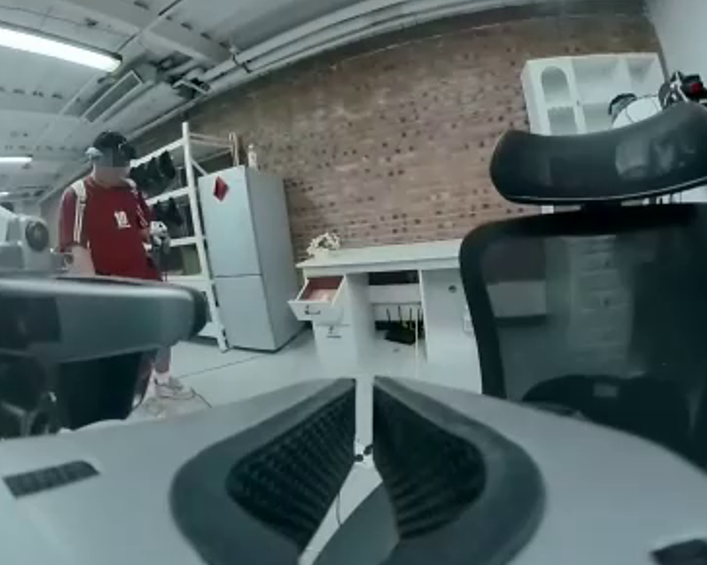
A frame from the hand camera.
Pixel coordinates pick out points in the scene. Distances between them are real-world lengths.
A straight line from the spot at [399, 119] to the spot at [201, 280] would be 2.14 m long.
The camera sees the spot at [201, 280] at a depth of 2.42 m.
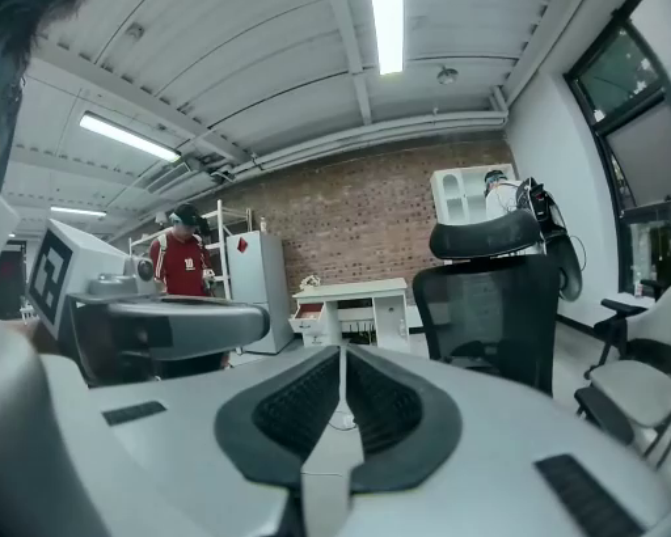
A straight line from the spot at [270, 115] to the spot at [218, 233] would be 1.76 m long.
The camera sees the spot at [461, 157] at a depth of 1.99 m.
